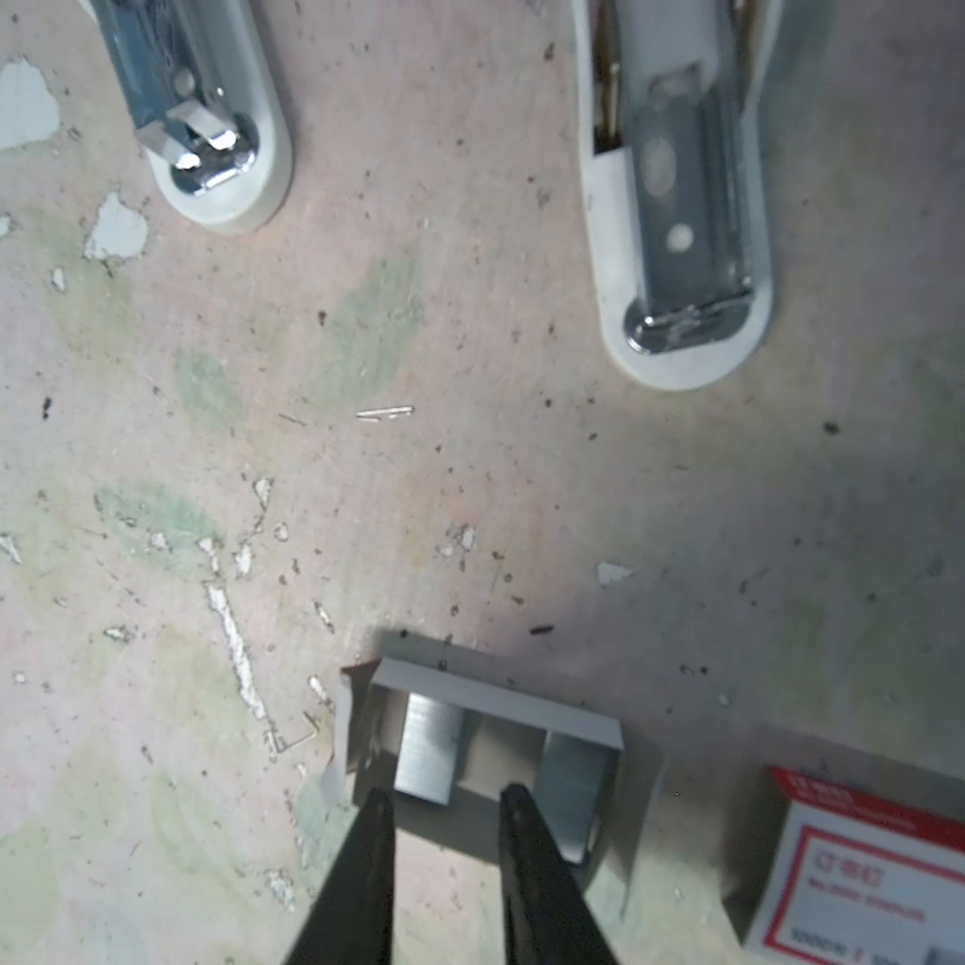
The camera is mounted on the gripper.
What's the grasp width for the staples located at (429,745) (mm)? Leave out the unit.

13

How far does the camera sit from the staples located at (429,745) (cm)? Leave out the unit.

11.6

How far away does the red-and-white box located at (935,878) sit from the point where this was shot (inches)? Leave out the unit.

3.5

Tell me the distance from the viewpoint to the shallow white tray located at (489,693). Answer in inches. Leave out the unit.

4.5

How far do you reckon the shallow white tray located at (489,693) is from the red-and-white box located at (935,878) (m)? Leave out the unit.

0.079

